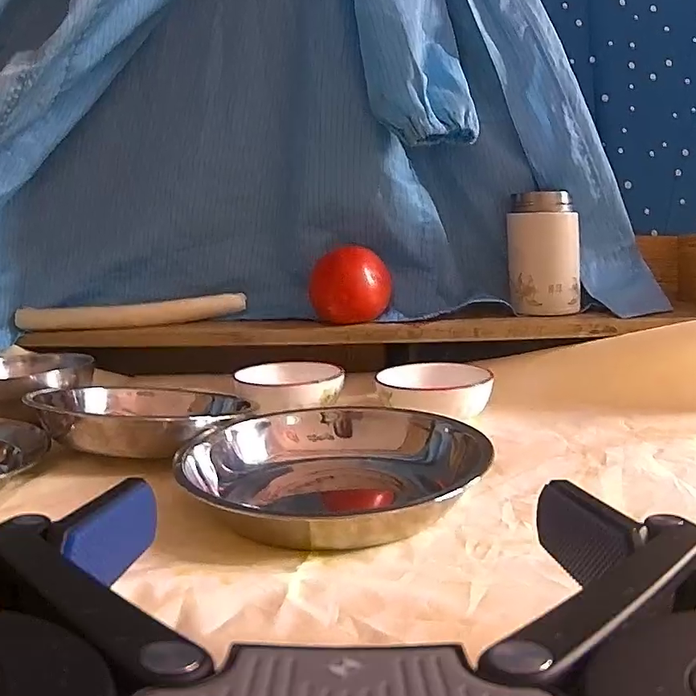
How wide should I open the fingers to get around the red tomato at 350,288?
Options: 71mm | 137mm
71mm
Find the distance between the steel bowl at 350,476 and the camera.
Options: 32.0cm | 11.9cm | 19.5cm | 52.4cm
32.0cm
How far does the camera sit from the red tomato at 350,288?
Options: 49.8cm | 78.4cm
49.8cm
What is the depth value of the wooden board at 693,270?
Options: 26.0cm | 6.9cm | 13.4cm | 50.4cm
50.4cm
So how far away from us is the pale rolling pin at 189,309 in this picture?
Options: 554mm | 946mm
554mm
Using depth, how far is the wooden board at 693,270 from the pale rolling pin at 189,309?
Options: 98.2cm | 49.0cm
49.0cm
